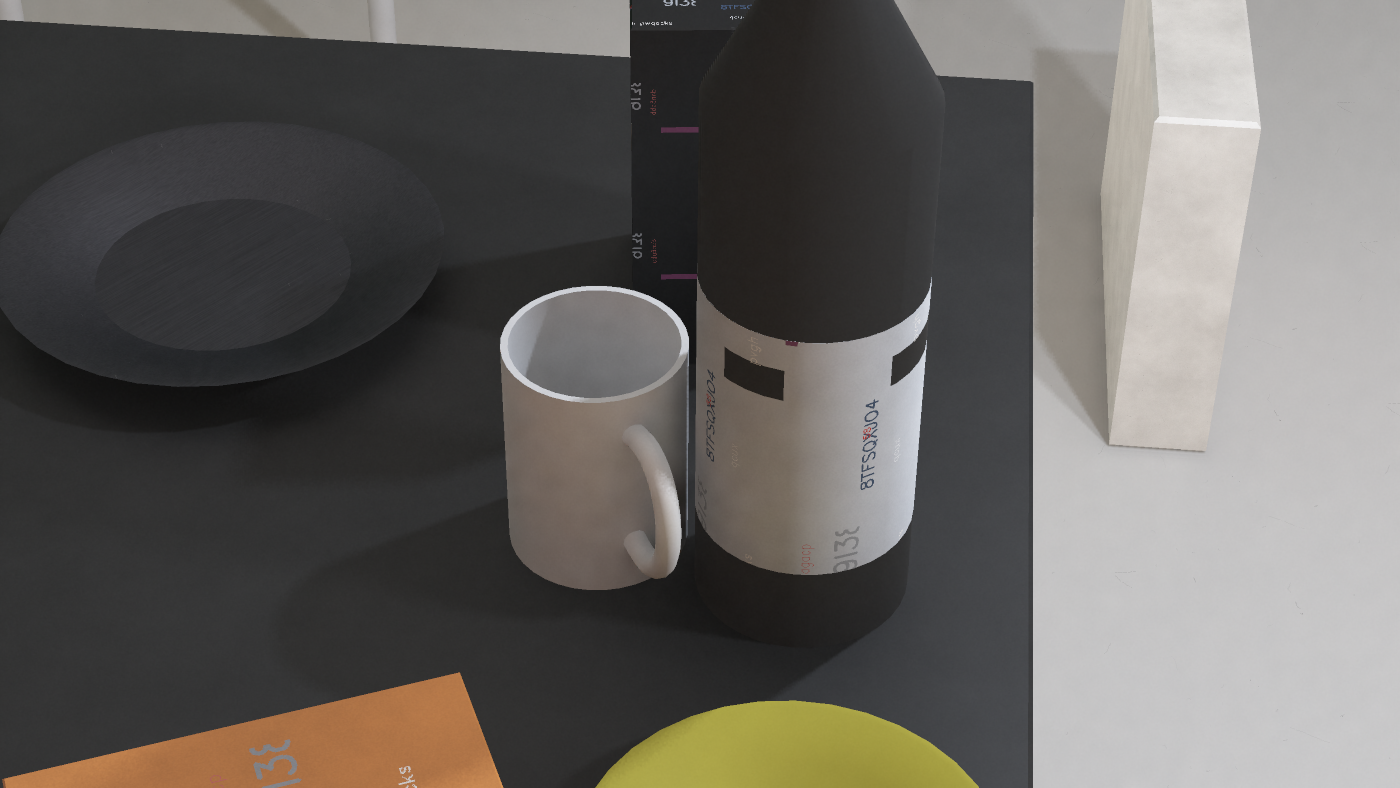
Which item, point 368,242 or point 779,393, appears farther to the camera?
point 368,242

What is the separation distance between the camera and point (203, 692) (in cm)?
103.0

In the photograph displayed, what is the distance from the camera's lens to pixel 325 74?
137.6 centimetres

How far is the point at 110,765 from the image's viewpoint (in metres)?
0.914

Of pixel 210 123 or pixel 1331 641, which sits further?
pixel 1331 641

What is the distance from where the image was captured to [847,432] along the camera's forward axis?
3.222 feet

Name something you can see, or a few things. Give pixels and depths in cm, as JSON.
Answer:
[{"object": "mug", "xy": [596, 450], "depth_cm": 102.9}]

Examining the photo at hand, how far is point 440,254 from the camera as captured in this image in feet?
4.007

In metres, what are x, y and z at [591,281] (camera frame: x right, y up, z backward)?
(-0.051, 0.053, -1.238)

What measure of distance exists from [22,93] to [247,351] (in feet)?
0.870

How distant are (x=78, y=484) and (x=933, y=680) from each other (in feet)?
1.232

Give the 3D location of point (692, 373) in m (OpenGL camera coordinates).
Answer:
(-0.003, 0.009, -1.186)

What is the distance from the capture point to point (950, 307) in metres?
1.225

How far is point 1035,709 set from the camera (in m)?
2.196

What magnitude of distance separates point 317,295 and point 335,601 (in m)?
0.202

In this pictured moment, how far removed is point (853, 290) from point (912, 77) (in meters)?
0.080

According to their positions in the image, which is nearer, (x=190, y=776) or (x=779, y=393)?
(x=190, y=776)

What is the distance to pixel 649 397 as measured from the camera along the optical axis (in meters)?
1.021
